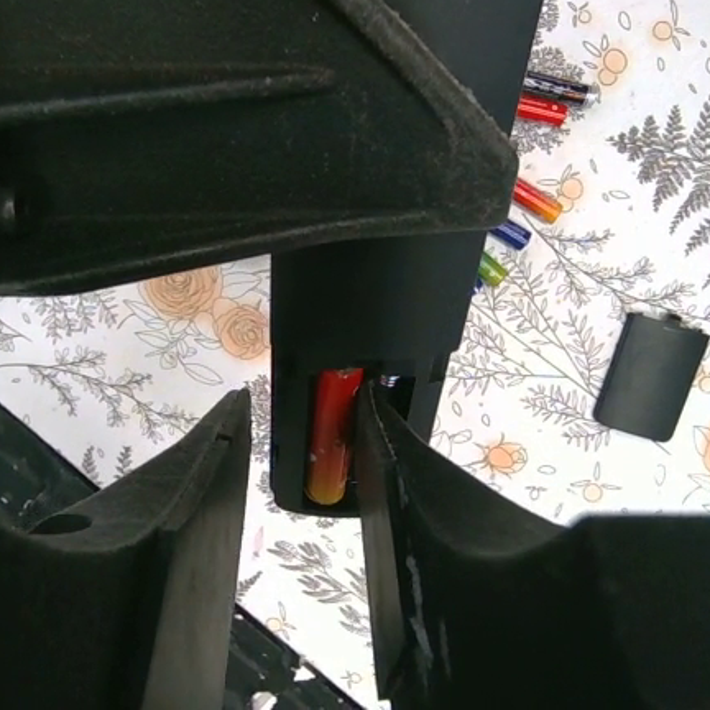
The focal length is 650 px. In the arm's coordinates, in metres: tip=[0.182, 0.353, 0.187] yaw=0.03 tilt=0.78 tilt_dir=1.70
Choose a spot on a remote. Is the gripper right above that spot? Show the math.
Remote: pixel (414, 299)
Going straight down, the gripper lands at: (301, 405)
Gap right in the picture ≈ 0.024 m
Gap up in the picture ≈ 0.025 m
Picture right, in the arm's axes = (cos(yaw), sin(yaw)) = (cos(0.03), sin(0.03)) = (1.000, 0.030)
Picture up, in the arm's axes = (-sin(yaw), cos(yaw)) = (-0.030, 1.000)
Move = gap right · picture right + gap up · picture up = 0.024 · (1.000, 0.030) + 0.025 · (-0.030, 1.000) = (0.023, 0.026) m
New position = tip + move = (0.182, 0.353) + (0.023, 0.026) = (0.205, 0.379) m
Length of the move = √(0.023² + 0.026²) = 0.035 m
Lined up (within 0.02 m)? 0.035 ≥ 0.02, so no
